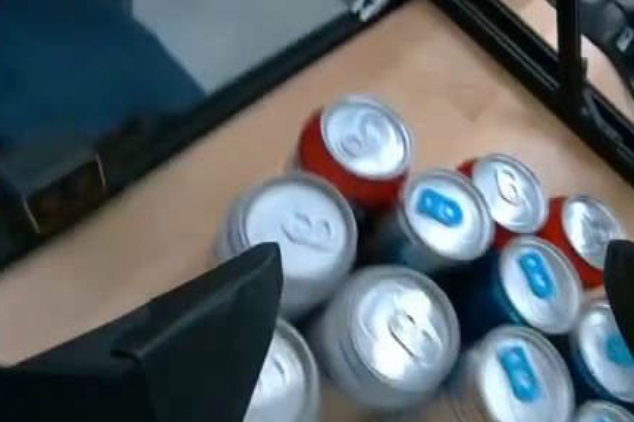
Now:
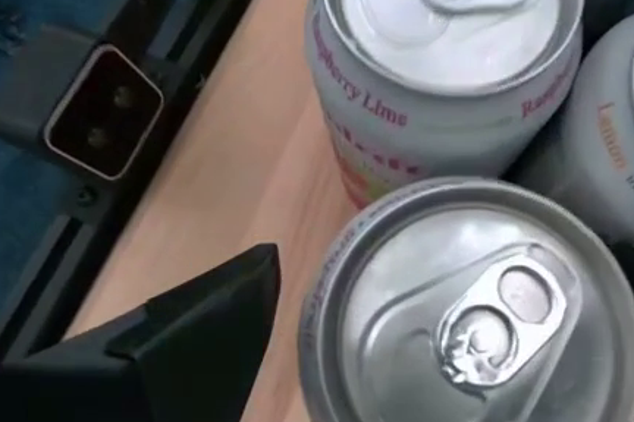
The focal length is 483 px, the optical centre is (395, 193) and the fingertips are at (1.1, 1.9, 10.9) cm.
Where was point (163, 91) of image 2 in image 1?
[102, 185]
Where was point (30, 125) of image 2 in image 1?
[19, 186]
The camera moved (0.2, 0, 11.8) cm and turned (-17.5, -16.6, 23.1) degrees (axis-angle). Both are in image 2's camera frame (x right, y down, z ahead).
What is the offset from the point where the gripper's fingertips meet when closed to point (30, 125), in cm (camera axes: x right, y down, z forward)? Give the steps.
Match in image 1: (19, 186)
Lens distortion: small
With the camera's turn undone = (19, 186) rotated by (17.5, 16.6, -23.1) degrees = (198, 154)
Shift in x = 198 - 30 = 168 px
Pixels from centre = 198 - 395 = -197 px
Depth = (focal length · move right - pixels from centre · move ahead) / shift = (483 · 0.2 - (-197) · 11.8) / 168 = (96.6 - (-2324.6)) / 168 = 2421.2 / 168 = 14.4 cm
Right of the camera = (x - centre x) · depth / focal length = (30 - 395) · 14.4 / 483 = -10.9 cm
Down from the camera = (y - centre y) · depth / focal length = (125 - 193) · 14.4 / 483 = -2.0 cm
From the fingertips = (right, down, depth) - fingertips = (-10.9, -2.0, 14.4) - (1.1, 1.9, 10.9) = (-12.0, -3.9, 3.5) cm
Between the fingers? no
